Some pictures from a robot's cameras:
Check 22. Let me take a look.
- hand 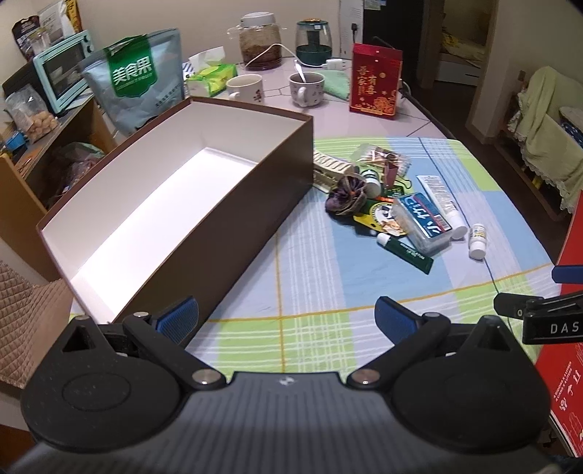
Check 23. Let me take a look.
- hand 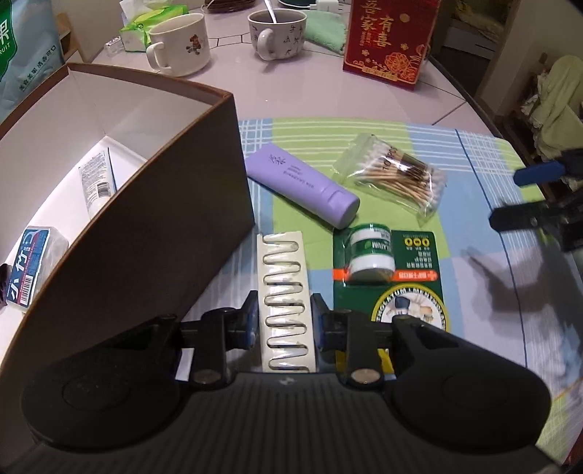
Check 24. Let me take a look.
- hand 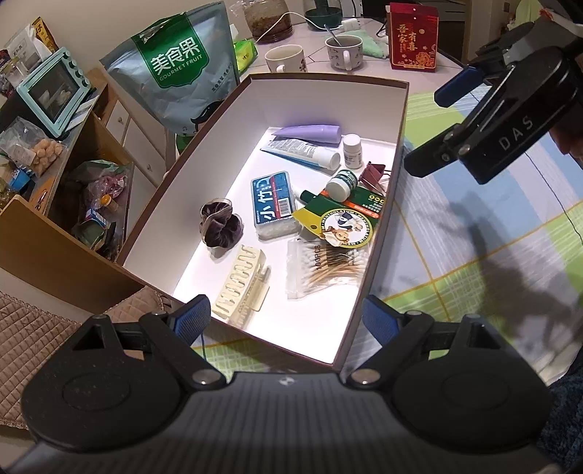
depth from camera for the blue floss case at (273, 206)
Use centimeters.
34.6

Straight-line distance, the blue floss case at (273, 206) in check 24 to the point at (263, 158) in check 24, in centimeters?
12.8

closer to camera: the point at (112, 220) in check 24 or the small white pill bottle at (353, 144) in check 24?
small white pill bottle at (353, 144) in check 24

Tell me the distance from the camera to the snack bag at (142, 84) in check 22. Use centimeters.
36.6

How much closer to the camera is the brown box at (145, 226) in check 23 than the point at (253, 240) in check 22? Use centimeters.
22.3

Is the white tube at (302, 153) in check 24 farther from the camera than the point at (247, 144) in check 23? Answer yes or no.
Yes

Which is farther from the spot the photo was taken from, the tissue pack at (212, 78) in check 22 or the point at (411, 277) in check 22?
tissue pack at (212, 78) in check 22

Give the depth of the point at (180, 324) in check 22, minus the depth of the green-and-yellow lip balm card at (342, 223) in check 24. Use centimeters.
-21.8

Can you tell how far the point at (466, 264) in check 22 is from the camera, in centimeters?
31.5

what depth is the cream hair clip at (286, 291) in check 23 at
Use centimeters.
14.7

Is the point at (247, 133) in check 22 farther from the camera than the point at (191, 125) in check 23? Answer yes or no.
Yes

